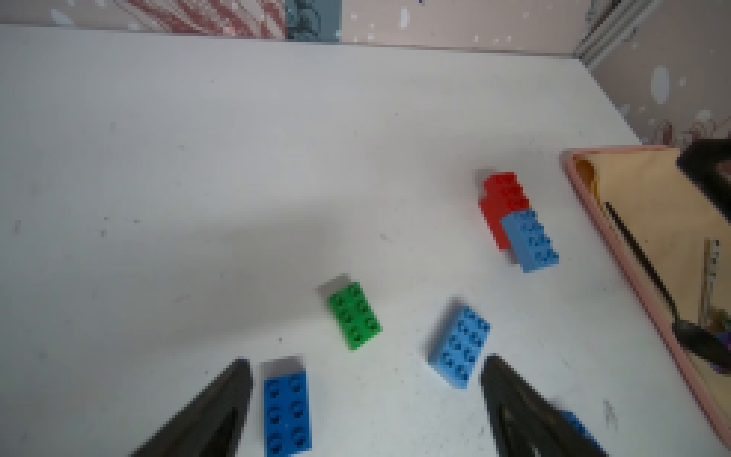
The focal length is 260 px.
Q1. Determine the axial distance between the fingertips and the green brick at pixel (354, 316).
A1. 10.7 centimetres.

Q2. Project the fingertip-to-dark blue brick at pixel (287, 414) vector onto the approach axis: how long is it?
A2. 4.9 centimetres.

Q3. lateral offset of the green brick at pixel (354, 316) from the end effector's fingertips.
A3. Left: 0.8 centimetres.

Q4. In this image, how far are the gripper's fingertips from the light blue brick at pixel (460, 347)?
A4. 17.4 centimetres.

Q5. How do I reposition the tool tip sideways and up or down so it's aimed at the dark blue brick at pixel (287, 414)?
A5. Left: 5.7 centimetres / down: 11.8 centimetres.

